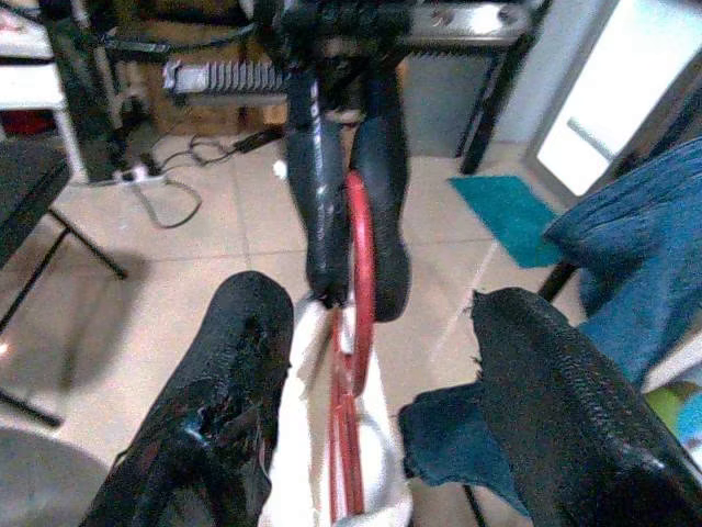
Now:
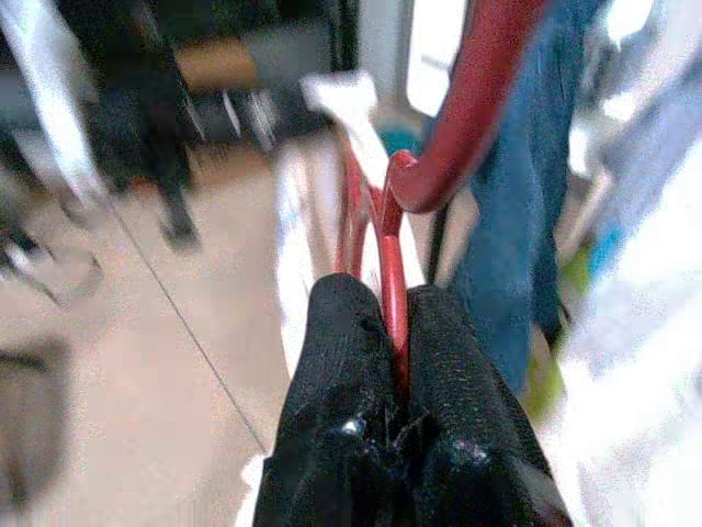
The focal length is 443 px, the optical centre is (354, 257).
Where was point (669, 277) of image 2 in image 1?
out of view
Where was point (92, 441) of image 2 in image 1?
[139, 368]
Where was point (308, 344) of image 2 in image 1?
on the gripper
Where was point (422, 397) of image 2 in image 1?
on the gripper
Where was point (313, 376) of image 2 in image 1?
on the gripper
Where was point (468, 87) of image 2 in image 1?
moved
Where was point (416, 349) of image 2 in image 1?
on the gripper
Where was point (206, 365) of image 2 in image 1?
hidden
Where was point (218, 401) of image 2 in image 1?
hidden
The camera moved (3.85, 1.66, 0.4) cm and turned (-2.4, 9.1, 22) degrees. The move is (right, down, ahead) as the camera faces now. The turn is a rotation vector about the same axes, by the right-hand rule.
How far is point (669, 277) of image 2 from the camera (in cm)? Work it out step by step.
Same point in image 1: out of view, so can't triangulate
Estimated depth ≈ 33.0 cm
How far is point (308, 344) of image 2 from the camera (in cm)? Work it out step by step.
Same point in image 1: it moves with the camera, so can't triangulate
Estimated depth ≈ 7.4 cm
